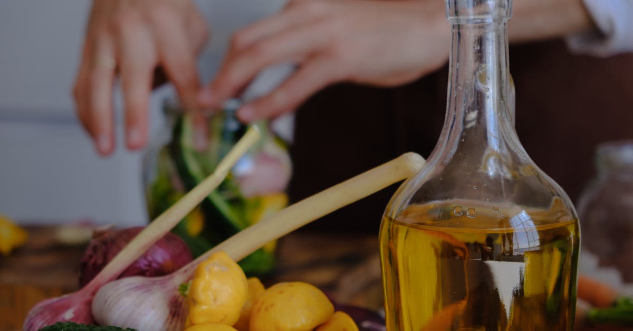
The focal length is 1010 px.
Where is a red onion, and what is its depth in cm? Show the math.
Location: (142, 265)
Edges: (84, 255), (190, 253)
Apparent size = √((190 - 84)² + (255 - 253)²) = 106 px
Physical size ≈ 6.9 cm
Depth = focal length × physical size / apparent size = 1010 × 6.9 / 106 = 65.7 cm
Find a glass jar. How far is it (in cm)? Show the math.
Location: (233, 192)
Edges: (163, 129), (275, 244)
Apparent size = √((275 - 163)² + (244 - 129)²) = 161 px
Physical size ≈ 15.0 cm
Depth = focal length × physical size / apparent size = 1010 × 15.0 / 161 = 94.1 cm
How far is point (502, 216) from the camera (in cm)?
53.9
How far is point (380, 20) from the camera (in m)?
1.056
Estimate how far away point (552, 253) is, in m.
0.533
